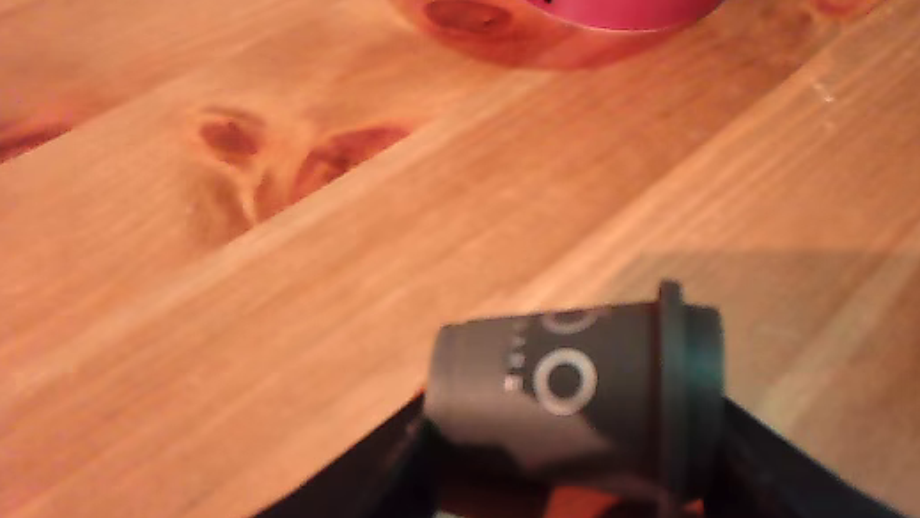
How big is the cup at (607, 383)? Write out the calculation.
Physical size ≈ 4.3 cm
Opposite edges: (439, 332), (719, 417)
Apparent size = √((719 − 439)² + (417 − 332)²) = 293 px
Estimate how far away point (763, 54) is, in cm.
20.8
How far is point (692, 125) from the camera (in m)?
0.190
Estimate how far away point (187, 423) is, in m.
0.135
